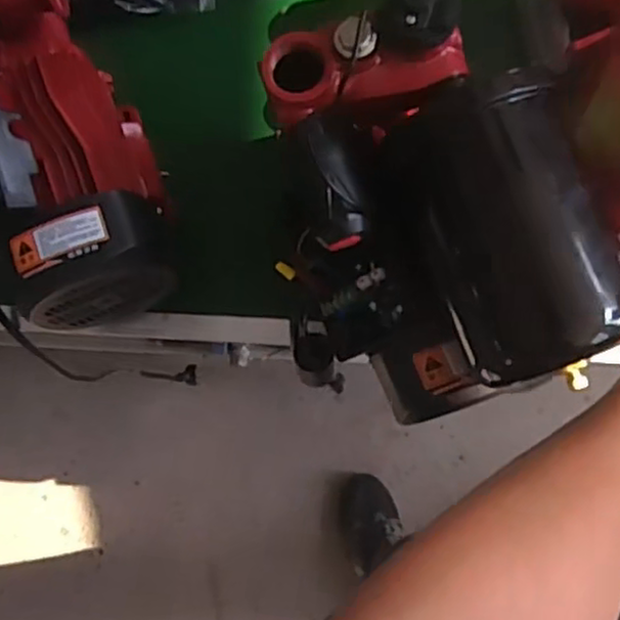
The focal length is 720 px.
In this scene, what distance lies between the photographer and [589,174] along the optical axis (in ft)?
1.563

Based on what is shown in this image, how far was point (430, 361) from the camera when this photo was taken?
465 mm

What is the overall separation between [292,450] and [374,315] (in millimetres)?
887

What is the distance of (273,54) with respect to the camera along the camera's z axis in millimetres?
407

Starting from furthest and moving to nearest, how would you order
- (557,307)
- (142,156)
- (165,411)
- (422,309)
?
1. (165,411)
2. (142,156)
3. (422,309)
4. (557,307)

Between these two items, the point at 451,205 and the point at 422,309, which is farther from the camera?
the point at 422,309

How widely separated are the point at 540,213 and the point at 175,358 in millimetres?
872

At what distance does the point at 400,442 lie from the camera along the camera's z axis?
1.282 m

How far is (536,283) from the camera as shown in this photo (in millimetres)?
384

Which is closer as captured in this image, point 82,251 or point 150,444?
point 82,251

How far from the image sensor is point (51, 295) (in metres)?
0.493

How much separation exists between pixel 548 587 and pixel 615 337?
14.6 centimetres

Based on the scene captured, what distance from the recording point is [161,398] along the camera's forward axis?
4.213 ft

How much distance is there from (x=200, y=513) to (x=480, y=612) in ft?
3.684

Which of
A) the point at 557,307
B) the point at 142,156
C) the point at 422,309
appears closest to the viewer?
the point at 557,307

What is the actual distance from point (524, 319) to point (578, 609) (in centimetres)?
14.8

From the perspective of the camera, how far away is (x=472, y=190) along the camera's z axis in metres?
0.392

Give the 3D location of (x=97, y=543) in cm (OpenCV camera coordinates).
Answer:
(-39.0, 42.9, 132.7)

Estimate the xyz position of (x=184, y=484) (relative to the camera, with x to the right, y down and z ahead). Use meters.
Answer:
(-0.230, 0.321, 1.330)

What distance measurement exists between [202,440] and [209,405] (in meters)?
0.068

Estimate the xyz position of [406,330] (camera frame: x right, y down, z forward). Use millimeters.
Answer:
(62, 13, 461)

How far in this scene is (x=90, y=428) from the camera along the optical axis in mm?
1285

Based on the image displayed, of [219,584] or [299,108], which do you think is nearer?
[299,108]
